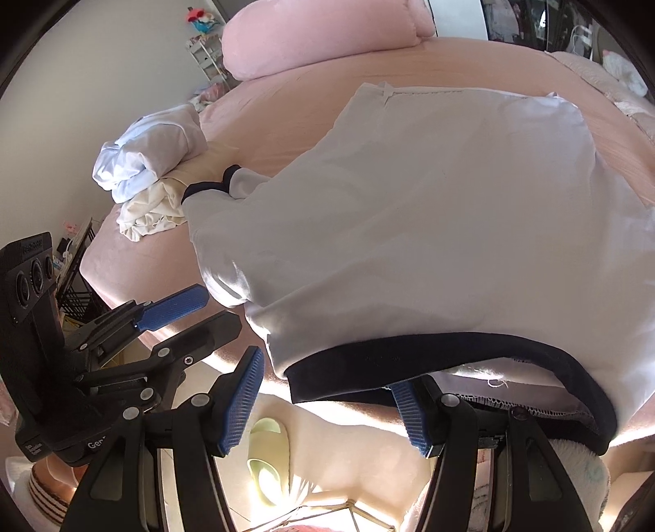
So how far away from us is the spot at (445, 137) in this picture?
It's 0.202 m away.
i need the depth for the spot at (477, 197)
Close to 0.152 m.
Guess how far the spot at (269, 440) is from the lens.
The spot at (269, 440) sits about 0.505 m away.
